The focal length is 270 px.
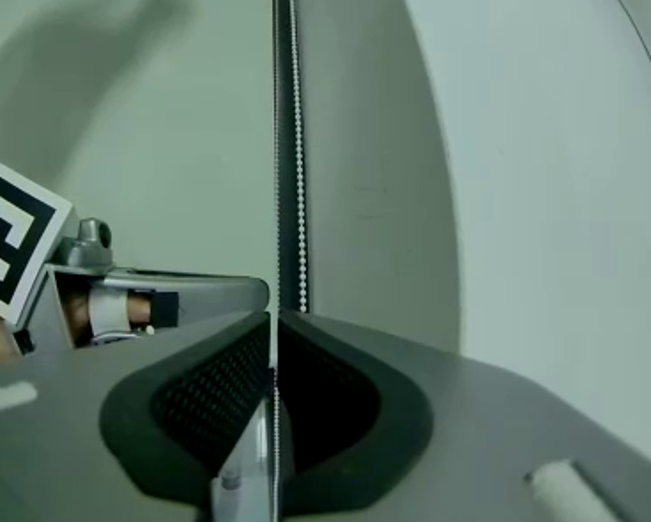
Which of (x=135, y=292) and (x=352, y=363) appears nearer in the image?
(x=352, y=363)

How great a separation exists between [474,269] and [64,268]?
0.174 m

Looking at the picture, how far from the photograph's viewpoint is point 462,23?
0.089m

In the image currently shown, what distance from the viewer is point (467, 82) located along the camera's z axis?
89 mm

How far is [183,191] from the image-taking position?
239 mm

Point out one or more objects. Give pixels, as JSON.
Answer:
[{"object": "thin chain", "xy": [299, 183]}]

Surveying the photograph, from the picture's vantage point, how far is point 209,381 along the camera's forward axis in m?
0.078

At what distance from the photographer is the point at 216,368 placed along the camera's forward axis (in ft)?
0.265

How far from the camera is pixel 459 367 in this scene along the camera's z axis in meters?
0.080

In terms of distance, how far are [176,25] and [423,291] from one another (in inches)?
15.15

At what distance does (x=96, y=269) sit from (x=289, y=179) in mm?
222

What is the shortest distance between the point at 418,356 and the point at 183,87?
1.050ft

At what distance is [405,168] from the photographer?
11.5 cm

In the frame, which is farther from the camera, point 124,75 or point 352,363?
point 124,75

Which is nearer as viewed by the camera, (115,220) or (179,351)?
(179,351)

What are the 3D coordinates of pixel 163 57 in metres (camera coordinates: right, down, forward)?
(-0.187, -0.231, 0.213)

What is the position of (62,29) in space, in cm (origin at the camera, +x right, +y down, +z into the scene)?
(-34.2, -28.3, 15.5)

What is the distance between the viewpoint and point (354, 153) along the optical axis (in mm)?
166
